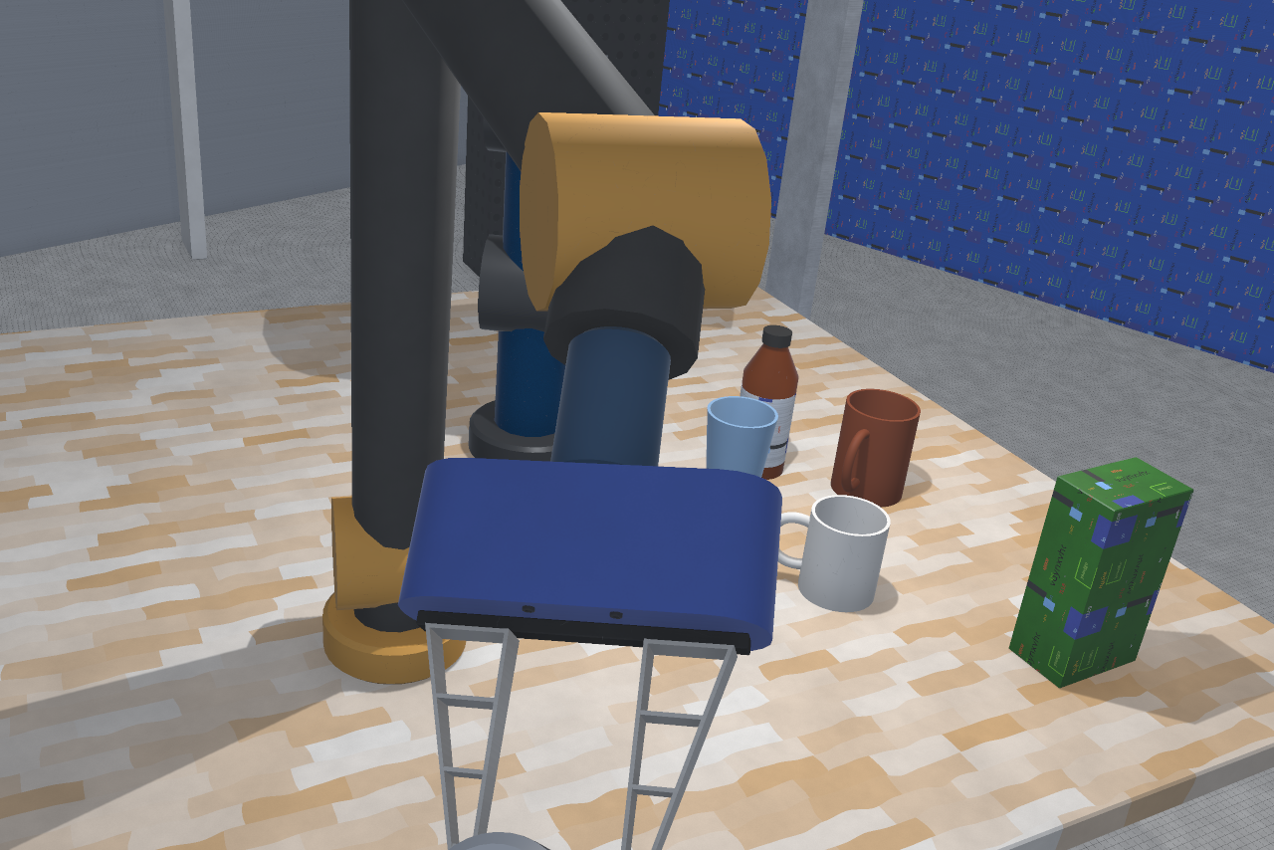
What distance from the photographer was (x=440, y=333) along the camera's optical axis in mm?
835

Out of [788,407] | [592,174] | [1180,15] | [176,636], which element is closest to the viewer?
[592,174]

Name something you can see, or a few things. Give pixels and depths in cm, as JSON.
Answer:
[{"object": "mug", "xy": [875, 446], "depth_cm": 124.1}, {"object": "box", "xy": [1098, 569], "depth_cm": 97.3}]

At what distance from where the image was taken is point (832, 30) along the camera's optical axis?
242.5cm

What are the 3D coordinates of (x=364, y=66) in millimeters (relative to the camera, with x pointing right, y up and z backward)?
(-161, 212, -723)

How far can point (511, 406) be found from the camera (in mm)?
1254

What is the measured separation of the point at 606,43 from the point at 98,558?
10.520ft

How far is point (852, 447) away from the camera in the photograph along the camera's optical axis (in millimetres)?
1219

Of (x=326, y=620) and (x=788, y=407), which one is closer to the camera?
(x=326, y=620)

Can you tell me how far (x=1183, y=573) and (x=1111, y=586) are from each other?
267 millimetres

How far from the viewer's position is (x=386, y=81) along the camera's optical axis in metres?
0.721

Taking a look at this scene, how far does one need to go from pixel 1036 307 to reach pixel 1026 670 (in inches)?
144.61

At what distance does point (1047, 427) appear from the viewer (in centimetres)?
355.5

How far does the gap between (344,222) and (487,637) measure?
14.218ft

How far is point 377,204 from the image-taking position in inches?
30.16

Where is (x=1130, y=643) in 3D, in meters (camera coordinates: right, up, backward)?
(0.424, -0.188, -1.052)

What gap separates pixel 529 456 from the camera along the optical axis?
1.246 metres

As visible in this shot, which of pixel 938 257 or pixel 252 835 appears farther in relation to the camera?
pixel 938 257
